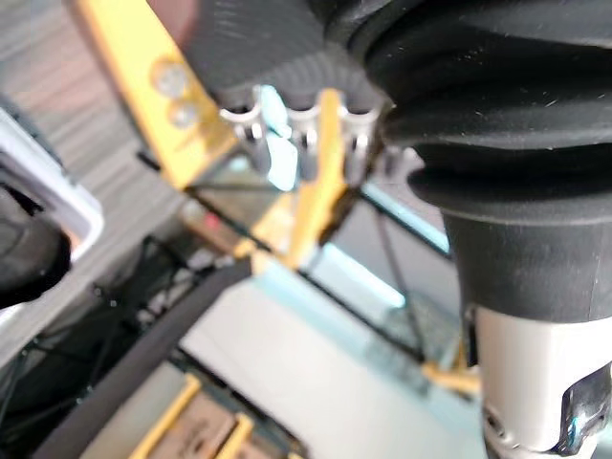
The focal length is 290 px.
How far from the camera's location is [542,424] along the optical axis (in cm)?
8.7

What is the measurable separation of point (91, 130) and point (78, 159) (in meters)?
0.094

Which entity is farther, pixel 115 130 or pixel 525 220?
pixel 115 130

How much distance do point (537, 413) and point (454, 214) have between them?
68 millimetres

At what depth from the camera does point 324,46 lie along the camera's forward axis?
0.245 feet

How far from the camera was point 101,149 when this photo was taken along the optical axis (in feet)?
2.953

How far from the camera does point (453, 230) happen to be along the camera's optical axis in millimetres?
78

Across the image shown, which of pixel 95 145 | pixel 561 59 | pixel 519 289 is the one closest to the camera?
pixel 561 59

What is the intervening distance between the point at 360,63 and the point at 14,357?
1.607 metres

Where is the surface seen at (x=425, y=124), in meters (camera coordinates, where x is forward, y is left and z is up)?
(0.062, -0.023, 0.024)

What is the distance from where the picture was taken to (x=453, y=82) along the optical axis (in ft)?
0.189

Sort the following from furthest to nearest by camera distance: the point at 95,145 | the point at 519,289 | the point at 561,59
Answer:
the point at 95,145, the point at 519,289, the point at 561,59

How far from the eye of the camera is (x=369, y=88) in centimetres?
9.1

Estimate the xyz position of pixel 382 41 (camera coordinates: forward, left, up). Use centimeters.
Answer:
(6.2, -1.4, 4.1)

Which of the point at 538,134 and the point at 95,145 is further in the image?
the point at 95,145

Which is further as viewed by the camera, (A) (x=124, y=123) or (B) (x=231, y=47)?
(A) (x=124, y=123)

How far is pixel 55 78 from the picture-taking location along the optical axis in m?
0.680

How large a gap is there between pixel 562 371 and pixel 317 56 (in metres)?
0.106

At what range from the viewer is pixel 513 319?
0.077 m

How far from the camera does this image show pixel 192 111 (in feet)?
2.700

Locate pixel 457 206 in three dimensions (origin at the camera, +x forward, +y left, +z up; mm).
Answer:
(66, -32, 7)
